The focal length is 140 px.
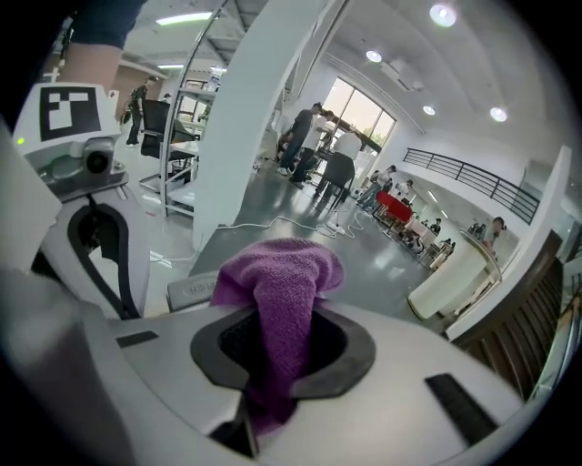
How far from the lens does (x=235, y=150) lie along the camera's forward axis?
596 millimetres

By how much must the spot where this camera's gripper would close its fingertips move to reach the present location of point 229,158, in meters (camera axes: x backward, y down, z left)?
(-0.507, -0.406, 0.291)

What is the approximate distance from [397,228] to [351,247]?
3476 mm

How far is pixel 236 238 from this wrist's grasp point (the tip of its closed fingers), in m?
0.730

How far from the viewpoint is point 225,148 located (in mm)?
580

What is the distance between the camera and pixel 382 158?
17.677 ft

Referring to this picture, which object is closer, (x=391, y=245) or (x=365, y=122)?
(x=391, y=245)

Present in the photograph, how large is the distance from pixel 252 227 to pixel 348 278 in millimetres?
772

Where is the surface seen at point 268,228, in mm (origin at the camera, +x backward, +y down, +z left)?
(-994, -2, 150)

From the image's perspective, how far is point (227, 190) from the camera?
2.317 feet

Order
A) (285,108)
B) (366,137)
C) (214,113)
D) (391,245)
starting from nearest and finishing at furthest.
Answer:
(214,113) < (391,245) < (285,108) < (366,137)

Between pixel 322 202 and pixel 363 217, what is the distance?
1.187 metres

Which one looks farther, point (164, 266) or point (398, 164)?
point (398, 164)

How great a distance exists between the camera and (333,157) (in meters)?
1.789

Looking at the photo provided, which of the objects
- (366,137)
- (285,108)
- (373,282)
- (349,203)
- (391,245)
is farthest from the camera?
(366,137)

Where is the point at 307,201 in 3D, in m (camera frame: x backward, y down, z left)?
(-2.017, -0.413, -0.278)

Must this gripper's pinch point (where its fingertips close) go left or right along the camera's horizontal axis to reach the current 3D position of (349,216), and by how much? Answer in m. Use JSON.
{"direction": "right", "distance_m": 1.111}

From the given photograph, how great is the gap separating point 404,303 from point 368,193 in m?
3.710

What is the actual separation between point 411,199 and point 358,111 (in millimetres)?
4793

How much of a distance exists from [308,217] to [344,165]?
3.222 ft

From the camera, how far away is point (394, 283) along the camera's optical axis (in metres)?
1.088

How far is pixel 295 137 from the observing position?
257.8 cm

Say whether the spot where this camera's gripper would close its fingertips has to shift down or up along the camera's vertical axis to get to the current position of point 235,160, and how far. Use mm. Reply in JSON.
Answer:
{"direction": "up", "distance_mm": 399}

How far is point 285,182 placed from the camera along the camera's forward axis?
243.0cm

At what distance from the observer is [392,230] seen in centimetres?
337.3

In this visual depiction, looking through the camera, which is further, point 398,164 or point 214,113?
point 398,164

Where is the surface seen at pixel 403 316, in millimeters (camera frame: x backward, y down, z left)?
(-745, 649, -850)
